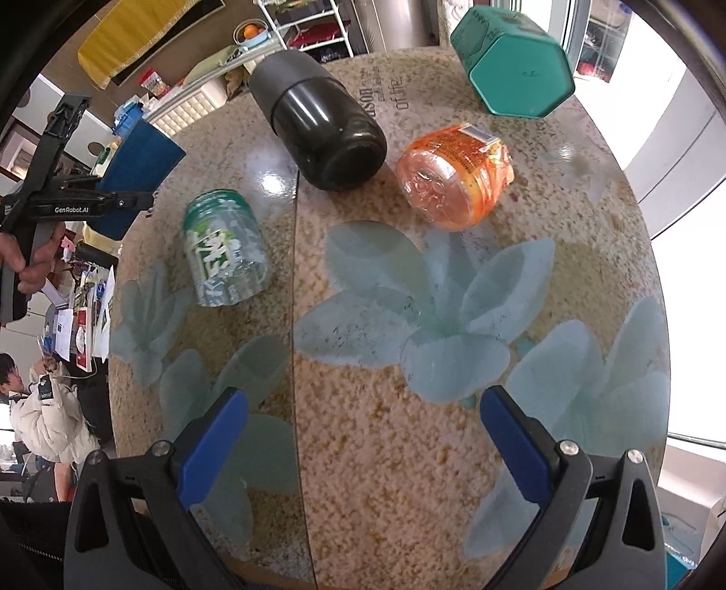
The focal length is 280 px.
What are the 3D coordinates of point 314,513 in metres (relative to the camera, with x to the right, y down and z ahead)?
(-0.040, 0.162, 0.174)

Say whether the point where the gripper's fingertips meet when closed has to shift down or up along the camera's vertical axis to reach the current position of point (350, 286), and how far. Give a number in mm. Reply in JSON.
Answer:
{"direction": "up", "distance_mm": 53}

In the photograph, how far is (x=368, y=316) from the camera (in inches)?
7.63

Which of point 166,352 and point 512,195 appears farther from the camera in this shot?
point 166,352

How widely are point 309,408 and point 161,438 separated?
0.199 meters

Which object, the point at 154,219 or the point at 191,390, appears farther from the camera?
the point at 154,219

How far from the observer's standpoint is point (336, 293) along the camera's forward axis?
0.202m

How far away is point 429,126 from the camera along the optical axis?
0.699ft

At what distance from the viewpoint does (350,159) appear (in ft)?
0.563

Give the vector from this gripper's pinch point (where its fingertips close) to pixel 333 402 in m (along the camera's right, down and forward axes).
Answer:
(-0.024, 0.030, 0.059)

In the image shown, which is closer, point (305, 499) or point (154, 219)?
point (305, 499)

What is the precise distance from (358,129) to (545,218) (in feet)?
0.503

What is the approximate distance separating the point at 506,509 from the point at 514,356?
11.6 centimetres

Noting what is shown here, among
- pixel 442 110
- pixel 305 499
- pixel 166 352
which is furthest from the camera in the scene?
pixel 166 352

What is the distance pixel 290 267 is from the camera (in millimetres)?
215

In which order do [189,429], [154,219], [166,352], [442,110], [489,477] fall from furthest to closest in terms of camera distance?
[154,219]
[166,352]
[442,110]
[489,477]
[189,429]

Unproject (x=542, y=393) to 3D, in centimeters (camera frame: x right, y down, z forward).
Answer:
(12.1, 5.8, 15.6)

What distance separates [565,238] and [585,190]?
6.0cm

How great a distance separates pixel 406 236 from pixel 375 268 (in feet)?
0.108

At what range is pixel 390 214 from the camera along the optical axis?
20.4cm

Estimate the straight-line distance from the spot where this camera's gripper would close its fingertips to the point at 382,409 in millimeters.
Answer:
60

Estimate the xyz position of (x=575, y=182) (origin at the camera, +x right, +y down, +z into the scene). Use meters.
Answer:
(0.183, -0.110, 0.173)

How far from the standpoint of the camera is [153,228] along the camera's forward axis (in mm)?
282

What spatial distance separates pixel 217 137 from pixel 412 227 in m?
0.303

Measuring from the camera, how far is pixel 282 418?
7.64 inches

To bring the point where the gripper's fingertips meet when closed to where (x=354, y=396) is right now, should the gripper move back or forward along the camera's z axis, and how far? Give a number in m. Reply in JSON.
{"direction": "forward", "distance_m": 0.056}

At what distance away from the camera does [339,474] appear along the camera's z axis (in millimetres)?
177
